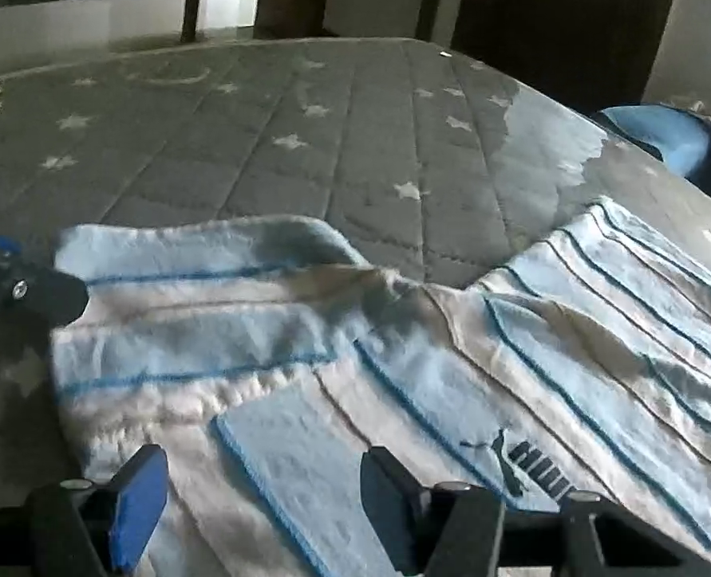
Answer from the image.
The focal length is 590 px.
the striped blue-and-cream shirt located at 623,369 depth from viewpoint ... 26 centimeters
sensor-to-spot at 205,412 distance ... 19 centimeters
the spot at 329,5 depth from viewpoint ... 289 centimeters
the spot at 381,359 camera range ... 23 centimeters
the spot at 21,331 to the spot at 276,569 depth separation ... 5 centimeters
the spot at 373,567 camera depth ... 16 centimeters
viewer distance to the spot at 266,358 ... 21 centimeters
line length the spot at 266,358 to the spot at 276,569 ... 8 centimeters
